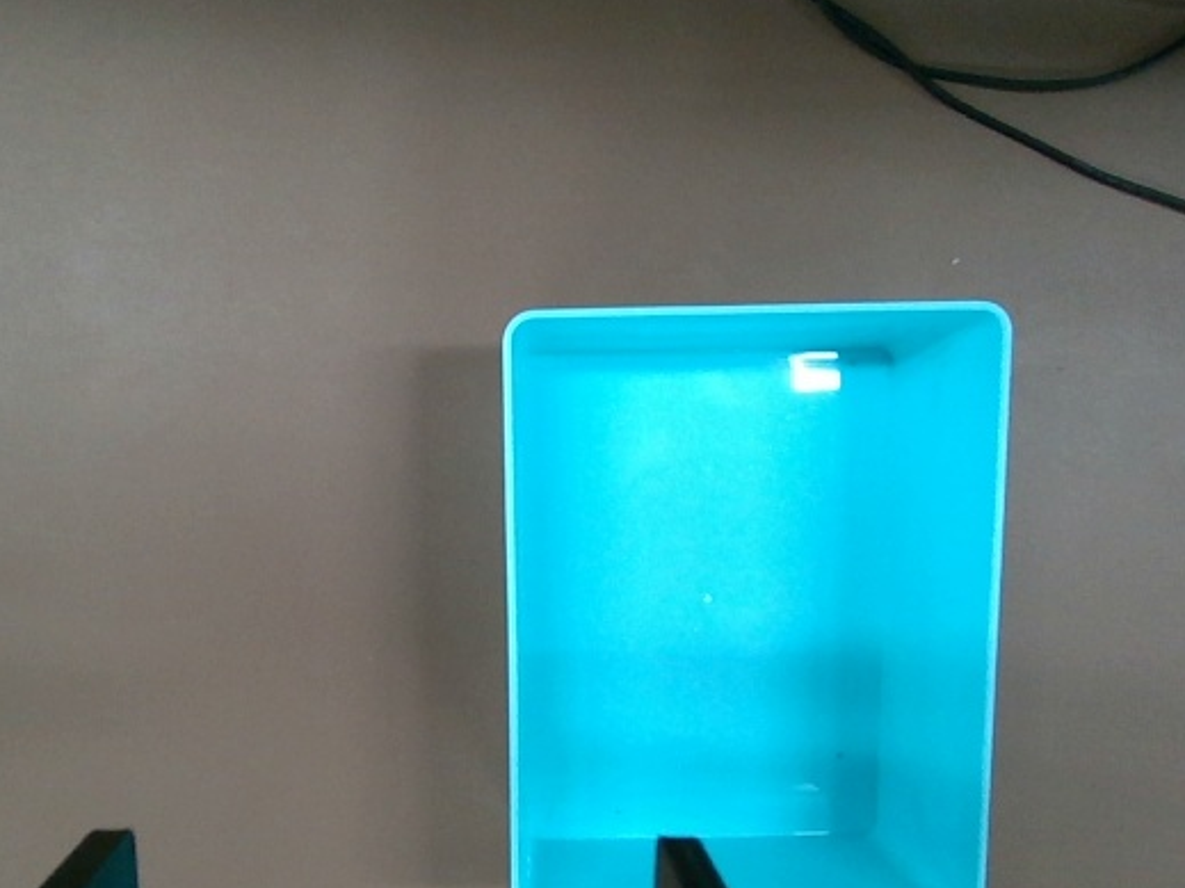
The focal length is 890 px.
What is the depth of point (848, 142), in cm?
50.3
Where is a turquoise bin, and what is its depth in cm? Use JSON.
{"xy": [759, 491], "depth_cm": 52.4}
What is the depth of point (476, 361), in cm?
52.1
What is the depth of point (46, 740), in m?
0.553
